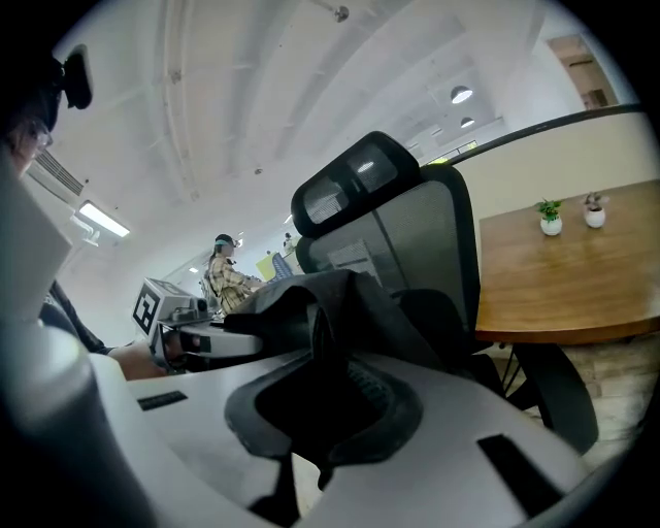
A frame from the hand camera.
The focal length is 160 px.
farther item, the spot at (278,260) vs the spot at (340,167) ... the spot at (278,260)
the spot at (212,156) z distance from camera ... 7 feet
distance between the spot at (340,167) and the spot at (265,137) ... 11 feet
